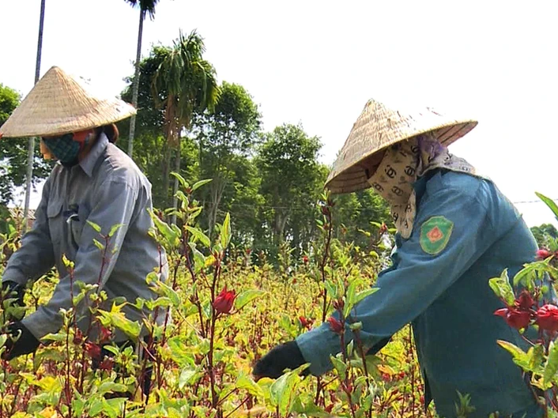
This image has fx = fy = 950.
The longest visible dimension of the conical straw hat at pixel (x=385, y=136) is 0.48 m.
